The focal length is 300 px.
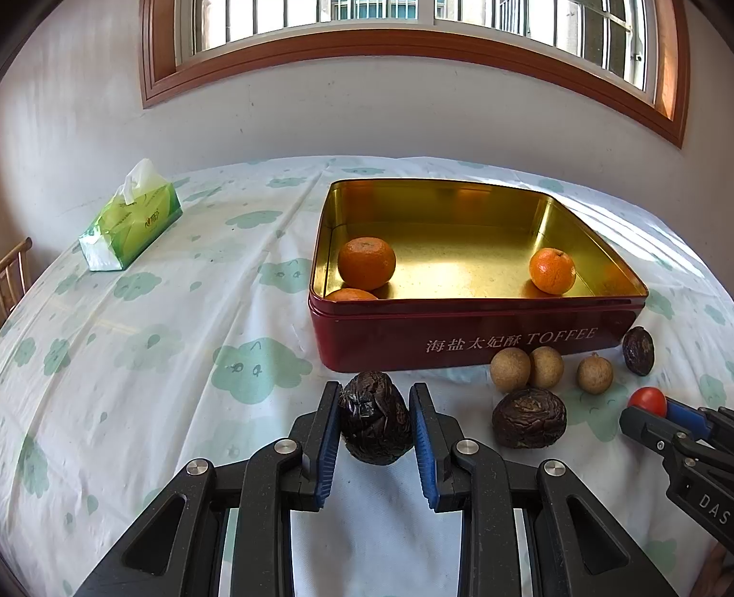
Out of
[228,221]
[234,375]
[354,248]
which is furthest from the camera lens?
[228,221]

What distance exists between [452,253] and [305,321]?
0.143 metres

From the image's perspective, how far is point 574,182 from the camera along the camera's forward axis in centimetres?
56.5

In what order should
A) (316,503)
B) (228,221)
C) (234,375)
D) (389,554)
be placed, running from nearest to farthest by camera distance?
(316,503) < (389,554) < (234,375) < (228,221)

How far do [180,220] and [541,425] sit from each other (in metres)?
0.442

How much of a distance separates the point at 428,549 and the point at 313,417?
0.256 ft

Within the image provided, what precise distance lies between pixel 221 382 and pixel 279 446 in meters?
0.101

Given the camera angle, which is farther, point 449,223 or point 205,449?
point 449,223

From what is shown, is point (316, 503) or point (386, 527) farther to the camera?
point (386, 527)

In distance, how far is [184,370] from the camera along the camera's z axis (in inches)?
6.33

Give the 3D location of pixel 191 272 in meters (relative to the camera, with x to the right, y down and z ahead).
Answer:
(-0.165, -0.026, 0.242)

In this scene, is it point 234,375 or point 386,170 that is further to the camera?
point 386,170

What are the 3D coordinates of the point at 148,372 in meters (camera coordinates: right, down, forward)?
(-0.151, 0.048, 0.157)

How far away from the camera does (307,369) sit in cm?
16.3

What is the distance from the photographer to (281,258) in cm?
25.1

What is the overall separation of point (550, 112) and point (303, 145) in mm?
583

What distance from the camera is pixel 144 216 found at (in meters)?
0.277

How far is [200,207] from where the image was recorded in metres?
0.367

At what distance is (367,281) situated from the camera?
20.3 centimetres

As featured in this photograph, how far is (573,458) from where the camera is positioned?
0.366 feet

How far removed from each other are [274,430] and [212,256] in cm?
20.0

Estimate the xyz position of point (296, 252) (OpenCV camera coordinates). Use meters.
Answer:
(-0.064, -0.042, 0.259)

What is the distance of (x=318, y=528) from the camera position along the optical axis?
3.83 inches
